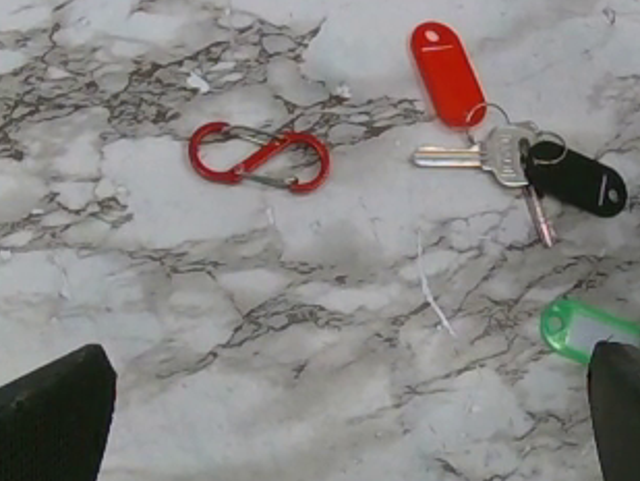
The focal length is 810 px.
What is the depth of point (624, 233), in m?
0.335
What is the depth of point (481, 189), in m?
0.322
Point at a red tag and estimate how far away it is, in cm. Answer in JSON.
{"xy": [450, 79], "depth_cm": 32.6}
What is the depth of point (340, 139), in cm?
31.2
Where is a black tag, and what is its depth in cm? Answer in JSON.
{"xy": [570, 177], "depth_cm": 32.9}
